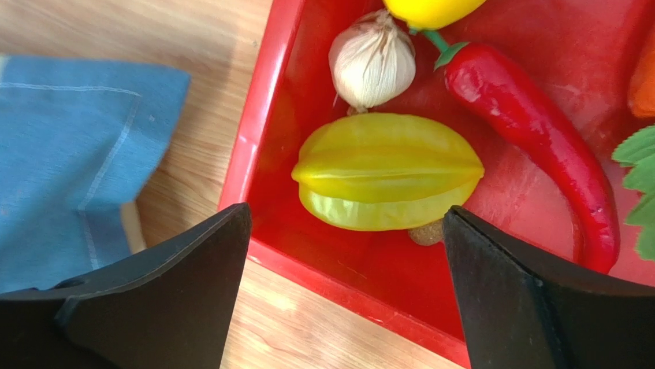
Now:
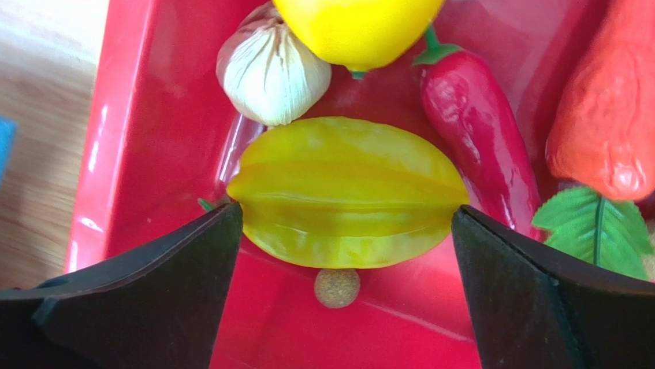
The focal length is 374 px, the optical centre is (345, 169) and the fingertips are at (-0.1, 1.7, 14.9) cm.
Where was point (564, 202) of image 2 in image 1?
[646, 138]
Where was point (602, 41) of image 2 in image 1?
out of view
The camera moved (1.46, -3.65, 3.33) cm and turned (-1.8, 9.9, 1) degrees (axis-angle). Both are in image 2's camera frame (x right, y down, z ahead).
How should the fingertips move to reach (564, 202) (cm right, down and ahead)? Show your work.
Same point in image 1: (646, 138)
Lens distortion: small
Corrected for the turn = (646, 138) rotated by (1.8, -9.9, -1) degrees = (552, 126)
Shift in y = 126 - 202 = -76 px
Pixels from centre = 126 - 169 = -43 px
Depth = (focal length * move down - pixels from centre * move ahead) / shift = (374 * (-3.65) - (-43) * 3.33) / (-76) = (-1365.1 - (-143.19)) / (-76) = -1221.91 / (-76) = 16.1 cm
Right of the camera = (x - centre x) * depth / focal length = (564 - 345) * 16.1 / 374 = 9.4 cm
Down from the camera = (y - centre y) * depth / focal length = (202 - 169) * 16.1 / 374 = 1.4 cm
Offset = (right, down, depth) - fingertips = (9.4, 1.4, 16.1) - (-0.1, 1.7, 14.9) = (9.5, -0.3, 1.2) cm
Between the fingers? no
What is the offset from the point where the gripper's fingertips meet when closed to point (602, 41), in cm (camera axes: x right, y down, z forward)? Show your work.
Same point in image 1: out of view, so can't triangulate
Estimated depth ~ 14.1 cm
Right of the camera ~ 9.9 cm
Down from the camera ~ -4.9 cm
Offset = (right, down, depth) - fingertips = (9.9, -4.9, 14.1) - (-0.1, 1.7, 14.9) = (10.0, -6.6, -0.8) cm
Between the fingers? no
